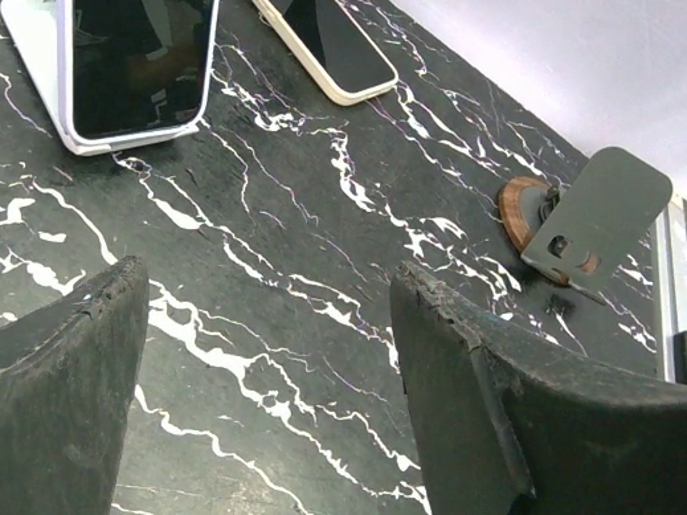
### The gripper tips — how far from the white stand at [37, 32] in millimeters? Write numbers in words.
Two hundred thirty-three millimetres.

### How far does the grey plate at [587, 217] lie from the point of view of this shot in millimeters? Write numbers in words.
Three hundred ninety-nine millimetres.

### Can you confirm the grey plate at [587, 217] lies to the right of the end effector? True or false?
True.

